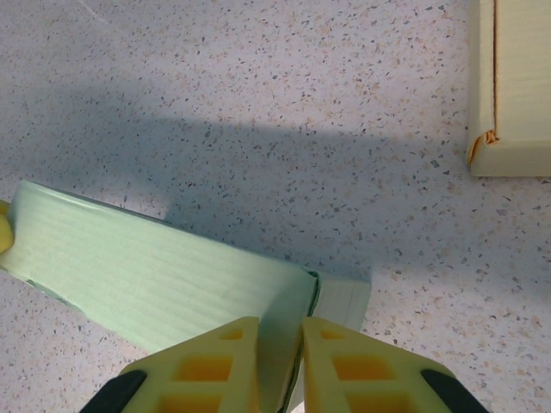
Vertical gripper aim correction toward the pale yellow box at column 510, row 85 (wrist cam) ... up
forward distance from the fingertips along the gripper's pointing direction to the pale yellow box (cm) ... 7.8
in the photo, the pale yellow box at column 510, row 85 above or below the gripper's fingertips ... above
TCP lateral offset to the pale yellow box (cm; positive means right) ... 9.4
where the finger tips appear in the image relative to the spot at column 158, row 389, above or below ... above
